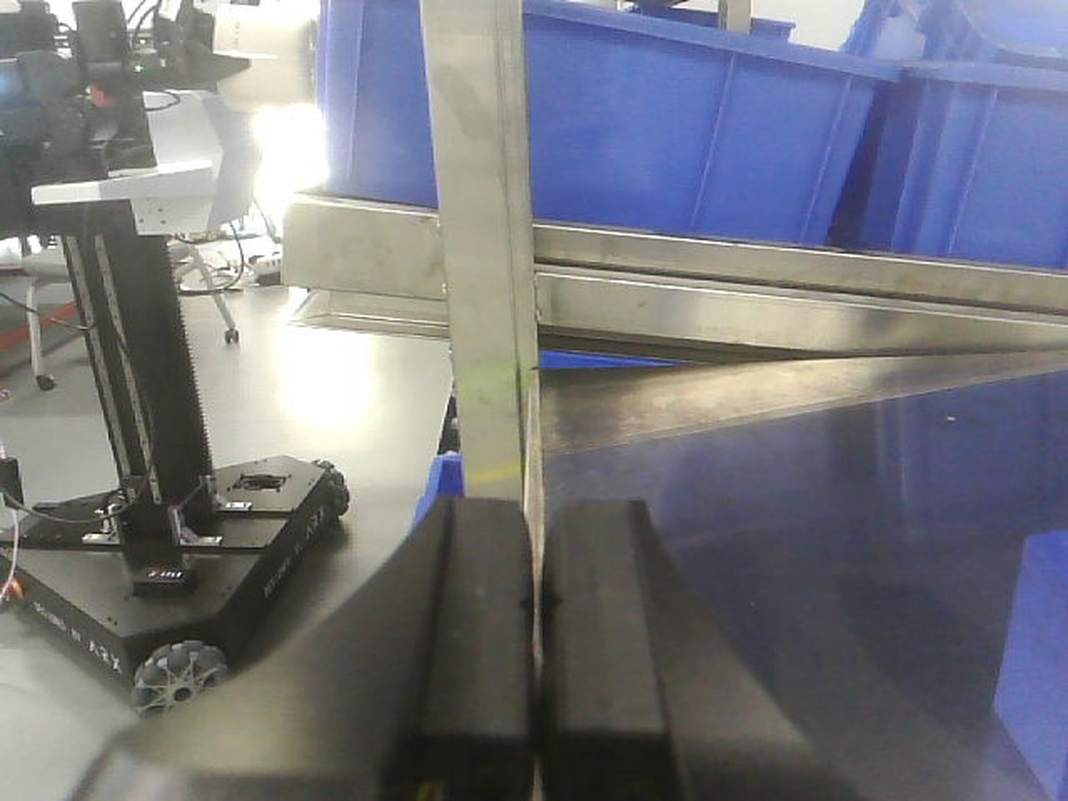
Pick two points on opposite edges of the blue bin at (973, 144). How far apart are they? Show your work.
Actual span: about 14.4 cm
Endpoints: (962, 257), (981, 64)
Span in the image = sqrt((981 - 962)^2 + (257 - 64)^2) = 194 px
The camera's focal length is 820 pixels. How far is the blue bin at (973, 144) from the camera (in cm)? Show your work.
Depth = focal length * actual span / span in the image = 820 * 14.4 / 194 = 60.9 cm
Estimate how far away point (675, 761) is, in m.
0.064
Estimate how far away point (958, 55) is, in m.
0.650
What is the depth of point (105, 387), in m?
1.269
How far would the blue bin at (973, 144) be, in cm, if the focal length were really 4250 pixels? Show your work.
Depth = focal length * actual span / span in the image = 4250 * 14.4 / 194 = 315.5 cm
